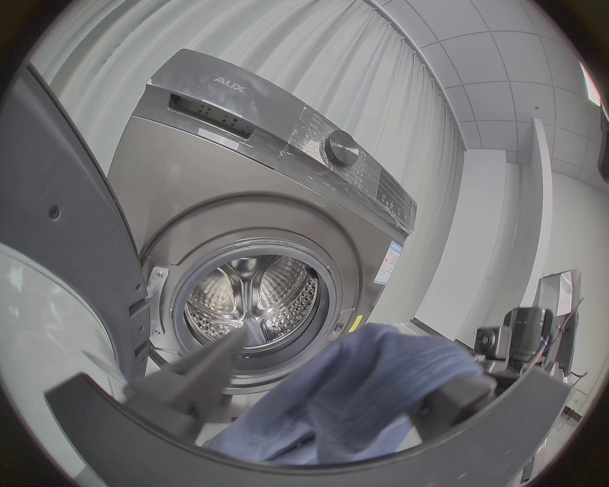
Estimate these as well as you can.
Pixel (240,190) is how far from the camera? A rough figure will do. 8 inches
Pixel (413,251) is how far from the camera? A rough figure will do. 56 inches
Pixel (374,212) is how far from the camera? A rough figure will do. 12 inches
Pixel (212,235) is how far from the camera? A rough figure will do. 8 inches
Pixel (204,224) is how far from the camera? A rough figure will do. 8 inches
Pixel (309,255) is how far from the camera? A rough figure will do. 11 inches
